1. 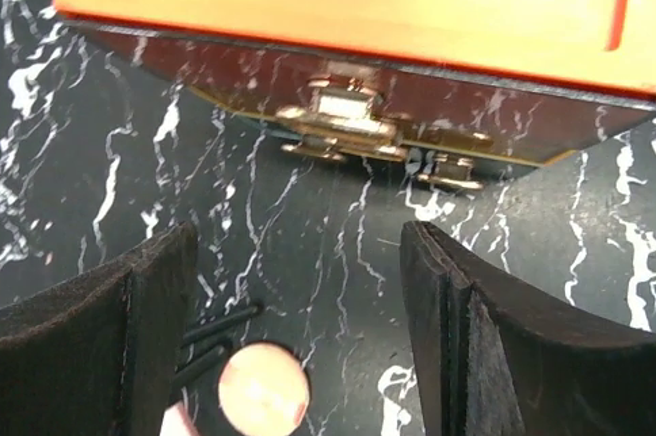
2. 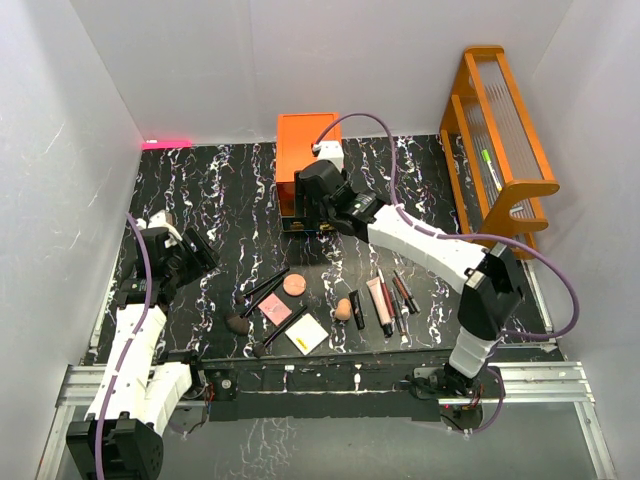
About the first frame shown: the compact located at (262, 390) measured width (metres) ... 0.060
